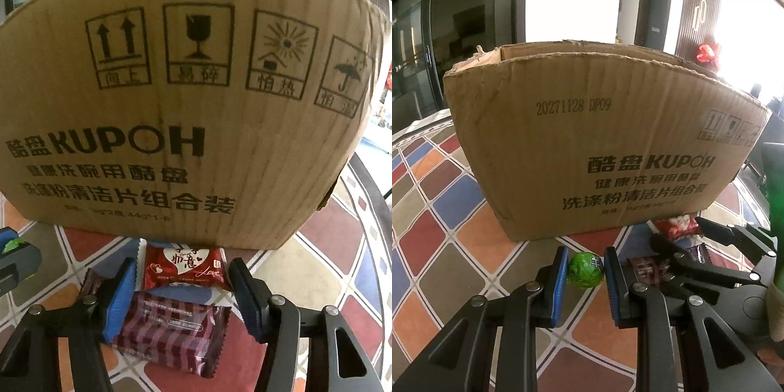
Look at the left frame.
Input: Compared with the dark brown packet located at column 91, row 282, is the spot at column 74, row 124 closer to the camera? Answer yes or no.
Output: yes
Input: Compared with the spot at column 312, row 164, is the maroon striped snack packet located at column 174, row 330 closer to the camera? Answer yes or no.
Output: no
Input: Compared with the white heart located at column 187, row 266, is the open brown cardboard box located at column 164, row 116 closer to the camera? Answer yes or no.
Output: yes
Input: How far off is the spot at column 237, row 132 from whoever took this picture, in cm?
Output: 6.4
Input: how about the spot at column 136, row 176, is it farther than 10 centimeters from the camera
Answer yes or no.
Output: no
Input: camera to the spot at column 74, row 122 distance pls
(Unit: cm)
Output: 6.2
